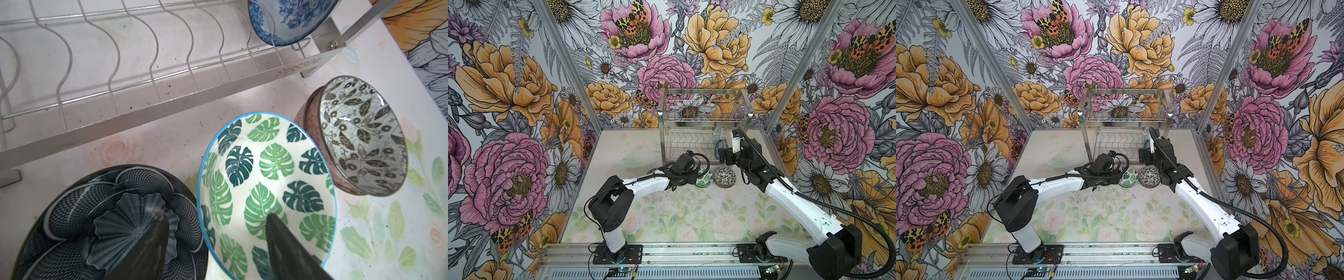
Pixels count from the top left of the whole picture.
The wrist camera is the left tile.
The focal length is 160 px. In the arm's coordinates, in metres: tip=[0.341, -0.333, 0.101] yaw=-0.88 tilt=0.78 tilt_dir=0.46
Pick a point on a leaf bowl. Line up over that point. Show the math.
Leaf bowl: pixel (266, 164)
Going straight down, the gripper lands at: (213, 222)
Offset right in the image ~ 0.068 m
Offset up in the image ~ 0.042 m
Image right, in the arm's axes = (cos(yaw), sin(yaw)) = (cos(-0.88), sin(-0.88)) = (0.637, -0.771)
Image up, in the arm's axes = (-sin(yaw), cos(yaw)) = (0.771, 0.637)
Move = offset right * image right + offset up * image up = 0.068 * (0.637, -0.771) + 0.042 * (0.771, 0.637) = (0.076, -0.026) m
New position = tip + move = (0.341, -0.333) + (0.076, -0.026) = (0.417, -0.359) m
Distance to move = sqrt(0.076**2 + (-0.026)**2) = 0.080 m
Lined up before the move (within 0.02 m)? 0.080 >= 0.02, so no
